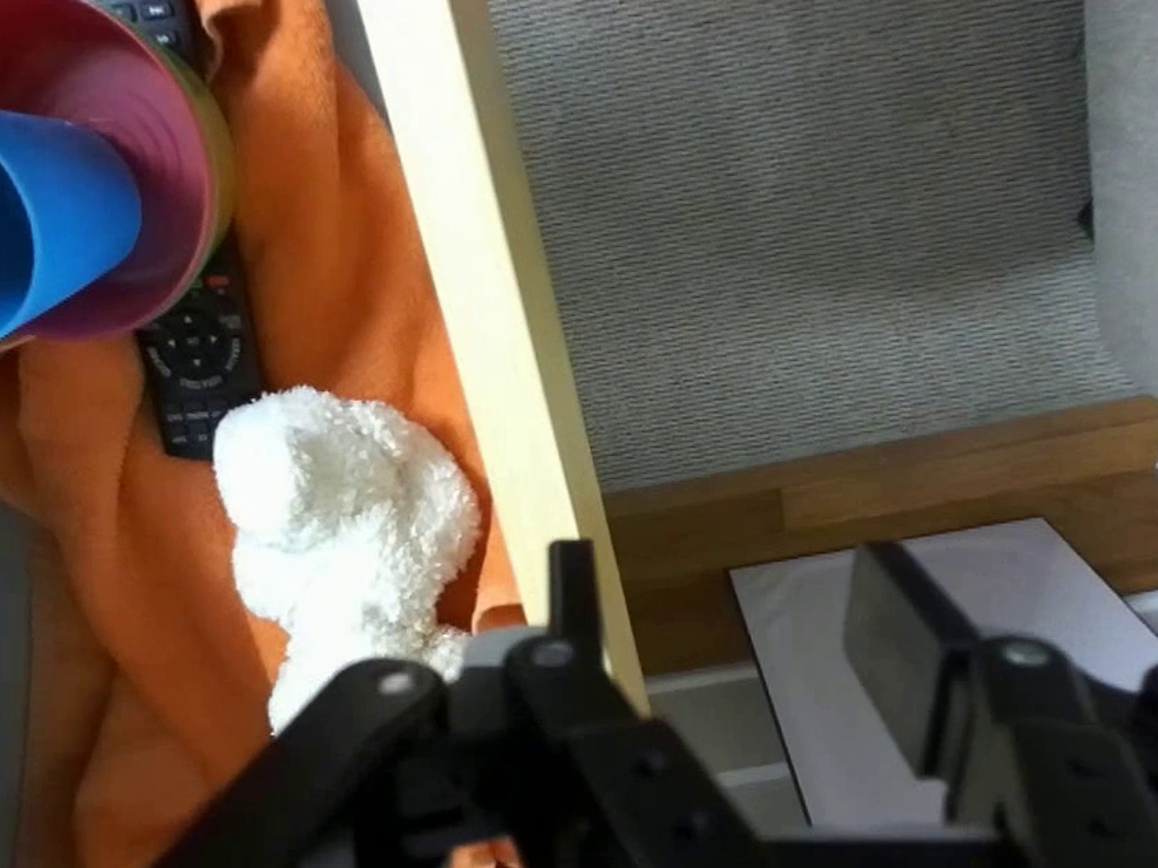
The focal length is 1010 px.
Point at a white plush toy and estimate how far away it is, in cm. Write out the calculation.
Position in the image: (352, 522)
Edges: (234, 573), (478, 513)
Apparent size = √((478 - 234)² + (573 - 513)²) = 251 px
Physical size ≈ 10.7 cm
Depth = focal length · physical size / apparent size = 1010 · 10.7 / 251 = 43.1 cm
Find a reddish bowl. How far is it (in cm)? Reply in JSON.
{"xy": [160, 261], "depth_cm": 39.0}
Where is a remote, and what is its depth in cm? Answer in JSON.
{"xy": [199, 366], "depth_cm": 43.2}
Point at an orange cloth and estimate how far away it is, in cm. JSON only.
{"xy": [172, 578], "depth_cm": 47.9}
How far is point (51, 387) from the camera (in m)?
0.429
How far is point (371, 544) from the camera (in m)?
0.404
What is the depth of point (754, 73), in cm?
92.7
